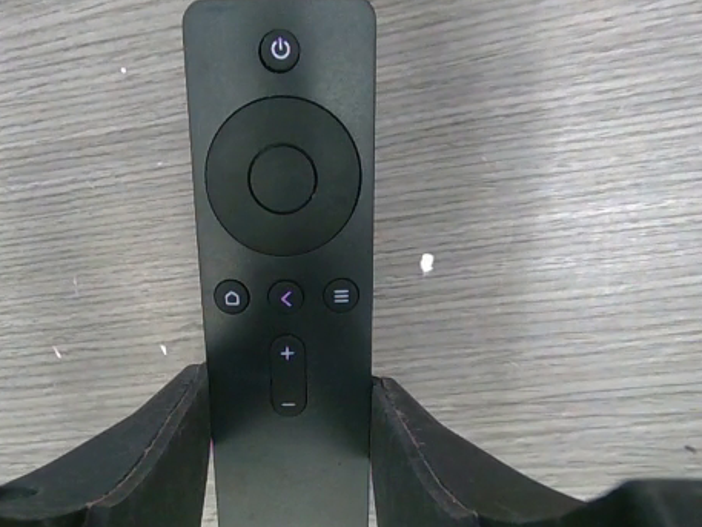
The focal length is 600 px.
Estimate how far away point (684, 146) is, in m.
0.14
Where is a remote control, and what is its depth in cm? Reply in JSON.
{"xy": [280, 68], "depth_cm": 11.6}
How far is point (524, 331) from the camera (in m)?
0.16
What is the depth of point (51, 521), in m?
0.06
